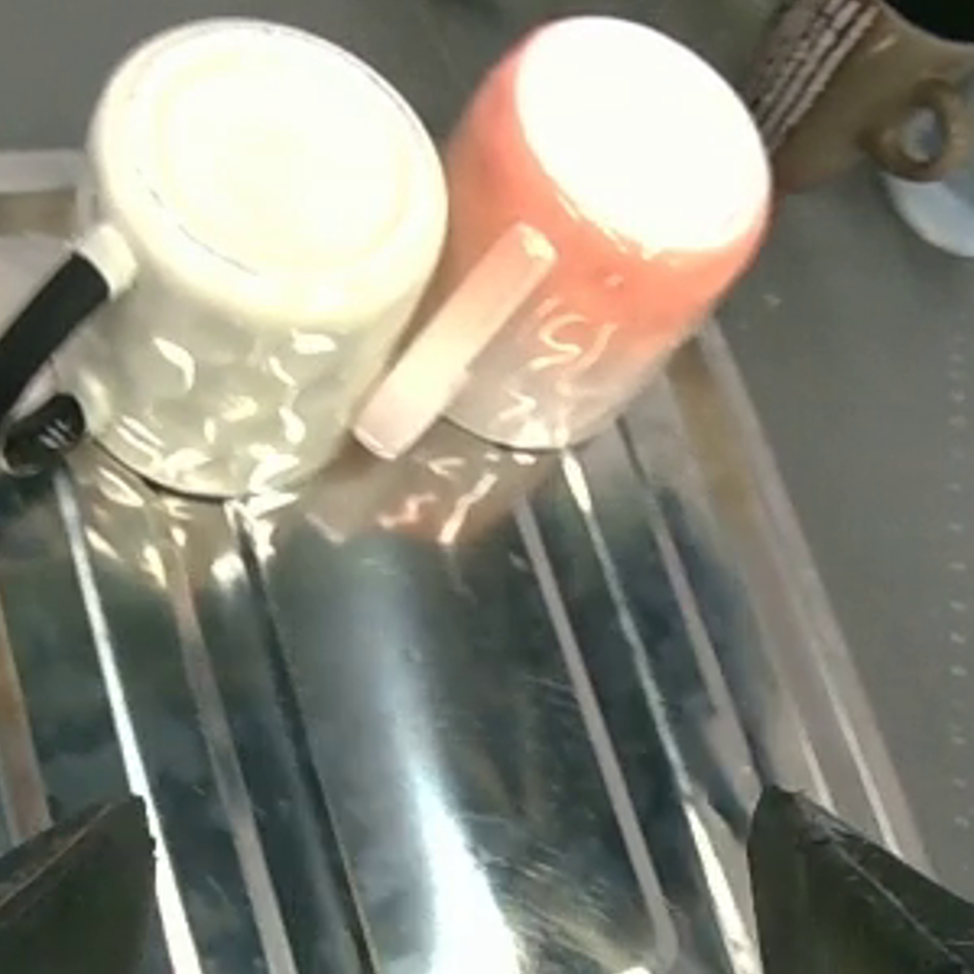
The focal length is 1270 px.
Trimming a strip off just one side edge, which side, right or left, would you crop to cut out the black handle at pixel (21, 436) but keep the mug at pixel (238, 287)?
Left.
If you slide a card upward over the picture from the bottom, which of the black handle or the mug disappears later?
The mug.
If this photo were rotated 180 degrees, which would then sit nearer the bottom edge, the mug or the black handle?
The mug.
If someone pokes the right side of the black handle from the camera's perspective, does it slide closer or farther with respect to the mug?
Farther.
